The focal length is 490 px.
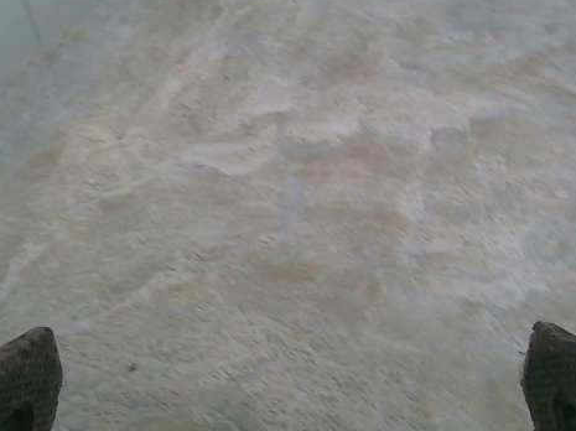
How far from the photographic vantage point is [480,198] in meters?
0.202

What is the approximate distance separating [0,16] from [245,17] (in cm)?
16.5

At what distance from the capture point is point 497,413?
14.4 cm

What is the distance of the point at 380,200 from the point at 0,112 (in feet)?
0.639

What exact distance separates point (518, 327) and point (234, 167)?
0.416 feet

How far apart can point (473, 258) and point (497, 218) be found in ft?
0.080

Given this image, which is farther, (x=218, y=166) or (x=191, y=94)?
(x=191, y=94)

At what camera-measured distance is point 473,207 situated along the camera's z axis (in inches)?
7.83

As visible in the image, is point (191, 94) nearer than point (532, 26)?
Yes

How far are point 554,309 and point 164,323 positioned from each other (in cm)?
13.2

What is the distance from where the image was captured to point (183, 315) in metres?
0.165

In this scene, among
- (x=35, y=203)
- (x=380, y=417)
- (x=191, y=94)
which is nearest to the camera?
(x=380, y=417)

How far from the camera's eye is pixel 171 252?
7.20 inches

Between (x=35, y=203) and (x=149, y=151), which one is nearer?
(x=35, y=203)

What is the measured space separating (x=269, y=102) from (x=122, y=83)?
3.27 inches

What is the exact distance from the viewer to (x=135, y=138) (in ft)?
0.750

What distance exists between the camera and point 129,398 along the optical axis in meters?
0.146

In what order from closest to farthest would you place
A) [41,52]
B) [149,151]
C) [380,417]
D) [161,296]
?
[380,417]
[161,296]
[149,151]
[41,52]

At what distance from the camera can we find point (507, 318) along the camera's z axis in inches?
6.48

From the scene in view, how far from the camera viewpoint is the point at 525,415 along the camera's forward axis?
144mm

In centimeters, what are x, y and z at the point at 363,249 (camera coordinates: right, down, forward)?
(2.8, 1.3, 18.4)

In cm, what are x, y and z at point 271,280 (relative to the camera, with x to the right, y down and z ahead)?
(-0.6, 2.3, 17.5)

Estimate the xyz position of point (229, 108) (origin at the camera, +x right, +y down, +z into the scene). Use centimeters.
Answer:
(-3.0, -5.5, 24.4)
